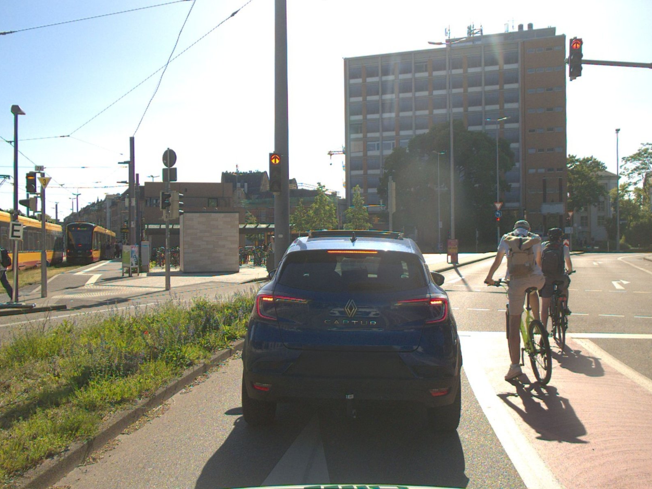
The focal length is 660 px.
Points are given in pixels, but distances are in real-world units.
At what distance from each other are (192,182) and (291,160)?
56.6 meters

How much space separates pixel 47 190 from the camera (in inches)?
839

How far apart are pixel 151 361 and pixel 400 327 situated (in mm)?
3374

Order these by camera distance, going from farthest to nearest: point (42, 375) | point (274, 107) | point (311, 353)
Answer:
point (274, 107)
point (42, 375)
point (311, 353)

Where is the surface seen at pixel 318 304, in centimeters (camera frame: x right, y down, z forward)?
(-6, 43, 498)

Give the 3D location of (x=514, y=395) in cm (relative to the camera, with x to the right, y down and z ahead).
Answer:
(190, 146, 667)

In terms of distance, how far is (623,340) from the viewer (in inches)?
409

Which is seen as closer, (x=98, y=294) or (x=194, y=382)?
(x=194, y=382)

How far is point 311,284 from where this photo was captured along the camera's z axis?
16.7 ft

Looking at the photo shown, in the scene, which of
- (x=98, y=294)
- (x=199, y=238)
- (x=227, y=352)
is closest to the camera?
(x=227, y=352)

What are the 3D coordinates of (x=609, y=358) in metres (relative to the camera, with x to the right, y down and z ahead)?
(3.79, 1.45, 8.83)

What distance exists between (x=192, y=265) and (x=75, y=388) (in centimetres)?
2623

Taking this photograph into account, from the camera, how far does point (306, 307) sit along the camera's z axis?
4.98m

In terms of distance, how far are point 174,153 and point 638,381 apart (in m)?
17.7

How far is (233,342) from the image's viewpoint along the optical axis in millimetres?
9124

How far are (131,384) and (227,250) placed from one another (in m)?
26.4

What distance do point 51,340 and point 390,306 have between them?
475cm

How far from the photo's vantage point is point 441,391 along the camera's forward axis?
196 inches

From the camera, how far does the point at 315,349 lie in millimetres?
4915

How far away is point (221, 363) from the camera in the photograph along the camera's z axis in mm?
7986

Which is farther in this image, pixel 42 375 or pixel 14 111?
pixel 14 111

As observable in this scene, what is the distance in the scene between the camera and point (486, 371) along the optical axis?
792 cm

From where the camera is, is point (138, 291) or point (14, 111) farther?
point (138, 291)
